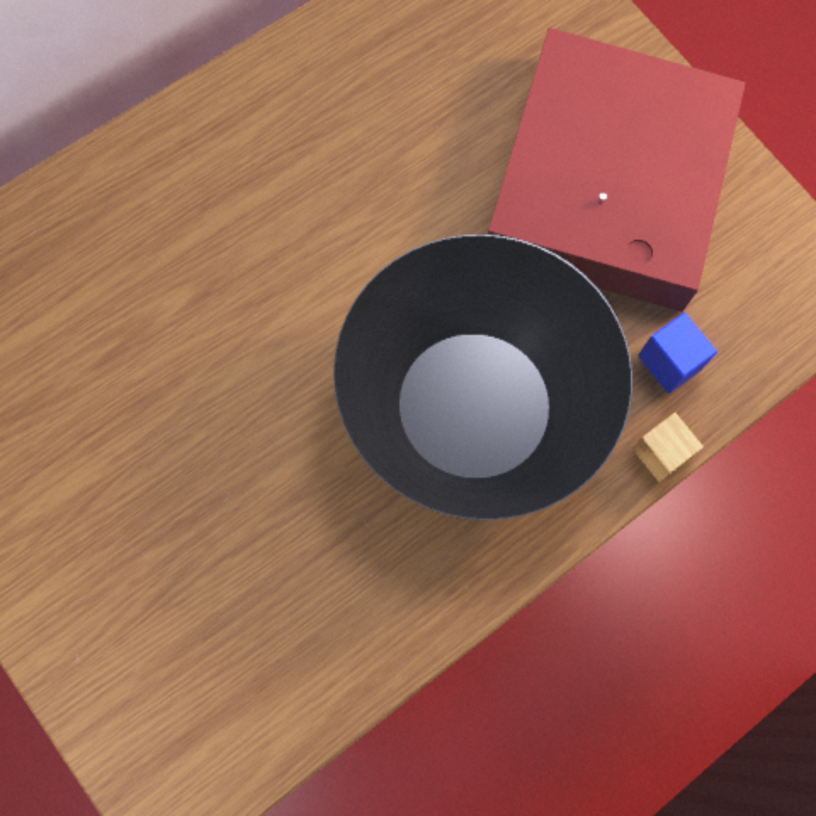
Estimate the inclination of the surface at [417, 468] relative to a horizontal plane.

51°

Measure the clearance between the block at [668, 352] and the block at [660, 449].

2.6 cm

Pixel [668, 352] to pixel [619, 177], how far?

16.1 cm

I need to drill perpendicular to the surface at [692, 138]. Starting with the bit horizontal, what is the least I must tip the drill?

90°

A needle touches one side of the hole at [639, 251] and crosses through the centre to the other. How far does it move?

2.3 cm

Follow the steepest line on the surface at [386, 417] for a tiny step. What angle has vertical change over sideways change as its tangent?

51°

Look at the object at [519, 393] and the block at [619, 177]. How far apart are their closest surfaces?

3.3 cm

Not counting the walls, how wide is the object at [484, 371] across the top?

22.5 cm

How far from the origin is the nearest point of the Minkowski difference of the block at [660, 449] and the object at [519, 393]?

4.1 cm

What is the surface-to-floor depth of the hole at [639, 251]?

0.4 cm

